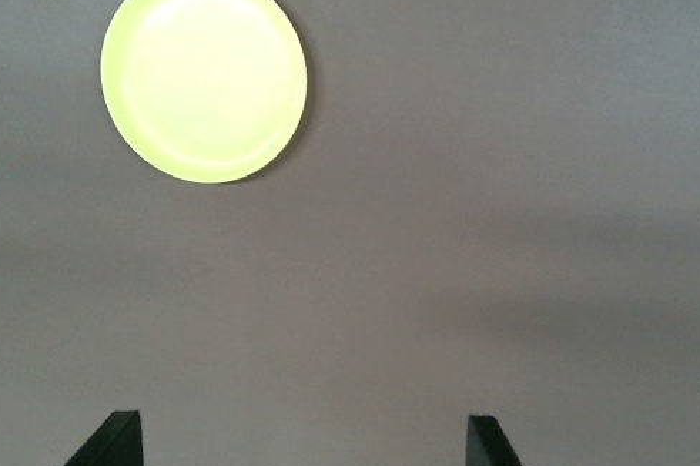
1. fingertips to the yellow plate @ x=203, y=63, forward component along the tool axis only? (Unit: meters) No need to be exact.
Around 0.36 meters.
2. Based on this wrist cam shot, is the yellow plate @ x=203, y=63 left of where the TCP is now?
Yep.
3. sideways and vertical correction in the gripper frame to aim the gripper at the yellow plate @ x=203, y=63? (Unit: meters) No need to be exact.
0.12 meters to the left; 0.17 meters up.
